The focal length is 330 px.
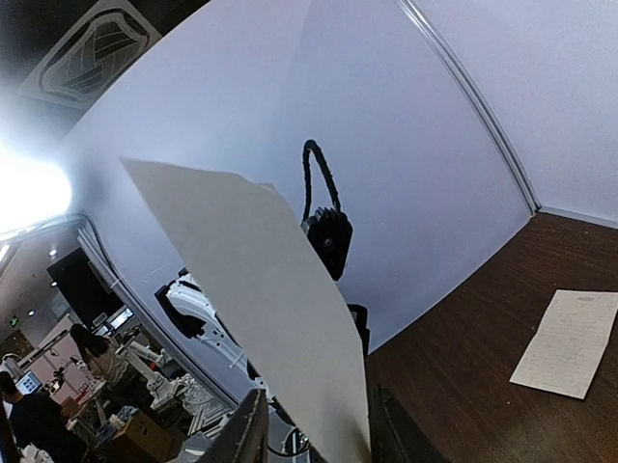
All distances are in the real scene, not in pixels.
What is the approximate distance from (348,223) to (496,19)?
0.582 meters

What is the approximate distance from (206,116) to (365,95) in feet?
1.213

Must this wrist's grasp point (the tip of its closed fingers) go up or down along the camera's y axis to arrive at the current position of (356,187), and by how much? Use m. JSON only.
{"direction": "up", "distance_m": 0.151}

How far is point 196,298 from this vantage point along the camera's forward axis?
0.467 m

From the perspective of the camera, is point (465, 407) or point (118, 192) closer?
point (465, 407)

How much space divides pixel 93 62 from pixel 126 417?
9.699ft

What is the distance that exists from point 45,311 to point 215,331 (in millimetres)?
4260

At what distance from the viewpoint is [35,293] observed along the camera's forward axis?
10.315 ft

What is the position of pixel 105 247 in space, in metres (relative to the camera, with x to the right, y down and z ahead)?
(-0.528, 0.046, 0.719)

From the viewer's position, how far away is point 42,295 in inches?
126.48

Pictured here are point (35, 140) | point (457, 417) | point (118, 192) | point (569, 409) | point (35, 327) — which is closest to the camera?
point (569, 409)

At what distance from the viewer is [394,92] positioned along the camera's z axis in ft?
2.352

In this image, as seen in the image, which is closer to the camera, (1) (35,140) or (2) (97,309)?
(2) (97,309)

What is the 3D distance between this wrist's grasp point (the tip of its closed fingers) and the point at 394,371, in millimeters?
630

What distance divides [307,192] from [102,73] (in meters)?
2.235

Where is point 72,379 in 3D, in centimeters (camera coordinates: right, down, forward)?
(-272.5, 170.3, 274.4)

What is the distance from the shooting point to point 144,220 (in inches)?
28.22

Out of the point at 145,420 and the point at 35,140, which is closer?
the point at 35,140

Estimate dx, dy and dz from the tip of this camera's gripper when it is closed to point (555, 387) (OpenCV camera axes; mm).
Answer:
(352, 176, 256)

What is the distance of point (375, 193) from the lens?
0.750 meters

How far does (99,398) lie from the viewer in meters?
2.671

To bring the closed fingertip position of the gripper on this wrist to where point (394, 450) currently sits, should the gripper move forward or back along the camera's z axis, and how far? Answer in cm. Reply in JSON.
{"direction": "back", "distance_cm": 2.8}

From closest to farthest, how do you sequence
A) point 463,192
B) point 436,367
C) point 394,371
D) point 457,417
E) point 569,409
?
point 569,409, point 457,417, point 436,367, point 394,371, point 463,192

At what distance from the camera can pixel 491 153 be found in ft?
2.493

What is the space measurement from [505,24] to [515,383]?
64.9cm

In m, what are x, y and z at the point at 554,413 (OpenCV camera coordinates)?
(0.337, 0.257, 0.319)

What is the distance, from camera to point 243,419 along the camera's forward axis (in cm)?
7.2
